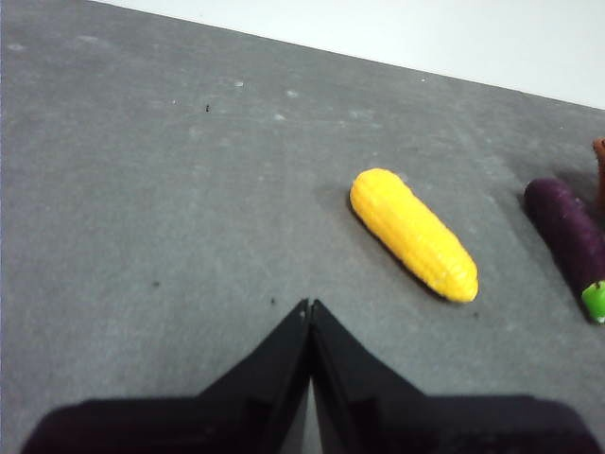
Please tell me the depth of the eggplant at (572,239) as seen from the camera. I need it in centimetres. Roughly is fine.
37 cm
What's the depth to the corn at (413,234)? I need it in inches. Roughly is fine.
12 in
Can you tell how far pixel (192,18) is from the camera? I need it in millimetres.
659 mm
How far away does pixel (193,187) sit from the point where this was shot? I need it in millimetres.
346 mm
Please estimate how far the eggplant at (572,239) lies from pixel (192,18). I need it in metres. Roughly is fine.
0.60 m
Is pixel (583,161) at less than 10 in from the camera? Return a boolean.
false
